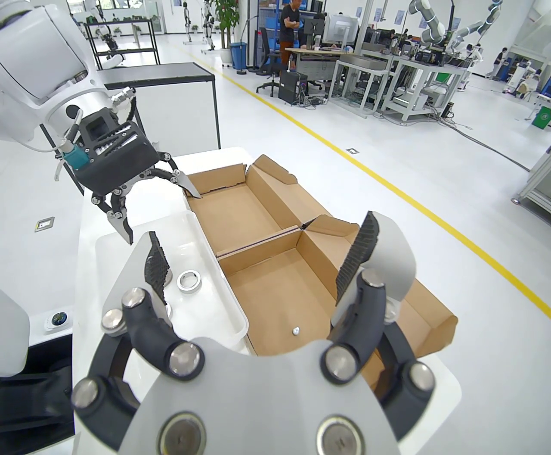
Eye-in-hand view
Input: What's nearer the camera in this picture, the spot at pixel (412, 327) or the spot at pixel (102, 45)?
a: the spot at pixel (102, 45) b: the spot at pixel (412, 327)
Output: b
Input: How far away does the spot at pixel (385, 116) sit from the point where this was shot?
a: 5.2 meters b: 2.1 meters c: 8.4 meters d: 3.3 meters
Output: d
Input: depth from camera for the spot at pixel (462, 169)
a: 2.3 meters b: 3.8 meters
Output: a
